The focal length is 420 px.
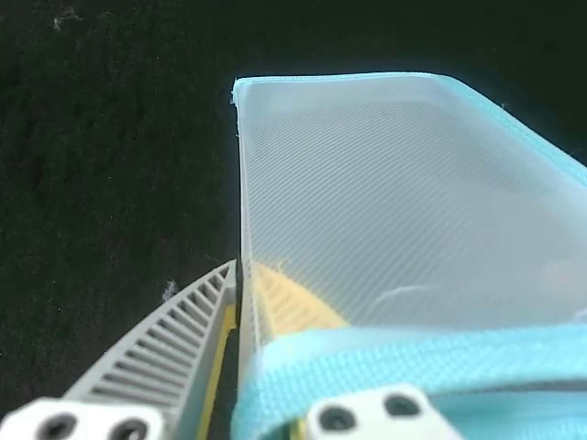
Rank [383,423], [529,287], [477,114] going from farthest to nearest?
1. [477,114]
2. [529,287]
3. [383,423]

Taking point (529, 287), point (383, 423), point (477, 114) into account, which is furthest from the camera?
point (477, 114)

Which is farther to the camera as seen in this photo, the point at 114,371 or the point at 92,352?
the point at 92,352

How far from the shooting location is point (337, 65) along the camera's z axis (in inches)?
10.52

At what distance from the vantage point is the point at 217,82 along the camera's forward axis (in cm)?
26.1

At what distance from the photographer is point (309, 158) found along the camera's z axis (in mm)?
230

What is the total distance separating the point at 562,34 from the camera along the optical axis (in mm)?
279

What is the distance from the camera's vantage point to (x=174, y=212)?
245mm

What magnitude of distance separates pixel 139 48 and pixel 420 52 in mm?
179

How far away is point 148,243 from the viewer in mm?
240

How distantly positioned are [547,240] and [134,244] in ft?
0.704

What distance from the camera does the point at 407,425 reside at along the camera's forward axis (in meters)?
0.069

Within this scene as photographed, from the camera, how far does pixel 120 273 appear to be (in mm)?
237

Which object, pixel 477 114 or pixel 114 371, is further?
pixel 477 114

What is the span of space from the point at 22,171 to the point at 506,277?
26.5 centimetres

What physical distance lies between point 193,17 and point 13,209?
6.27 inches

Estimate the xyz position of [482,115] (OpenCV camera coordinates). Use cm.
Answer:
(11.9, -5.9, 24.9)

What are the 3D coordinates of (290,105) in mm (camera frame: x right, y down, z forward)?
(4, -63, 243)

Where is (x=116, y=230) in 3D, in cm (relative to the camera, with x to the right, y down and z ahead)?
(-9.6, 0.9, 24.1)

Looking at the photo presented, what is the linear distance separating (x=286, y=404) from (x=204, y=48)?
0.776 ft

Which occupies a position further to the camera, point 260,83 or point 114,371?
point 260,83

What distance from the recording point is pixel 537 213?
206 mm

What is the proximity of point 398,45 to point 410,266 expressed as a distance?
156mm
